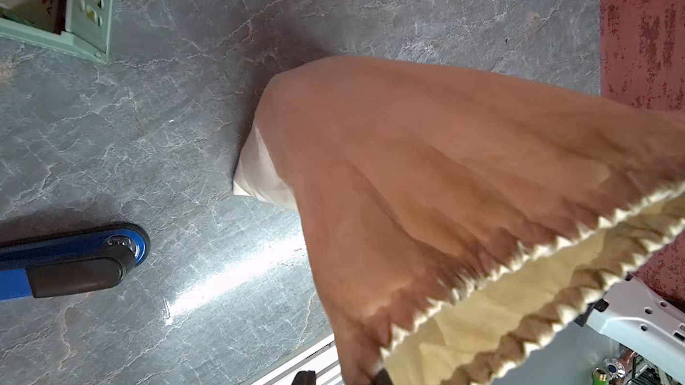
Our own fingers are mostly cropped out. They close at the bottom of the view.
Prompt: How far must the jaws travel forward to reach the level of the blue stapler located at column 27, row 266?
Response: Around 13.6 centimeters to go.

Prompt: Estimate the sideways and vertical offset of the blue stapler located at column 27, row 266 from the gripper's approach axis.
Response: Go 23.7 centimeters to the left and 6.4 centimeters down.

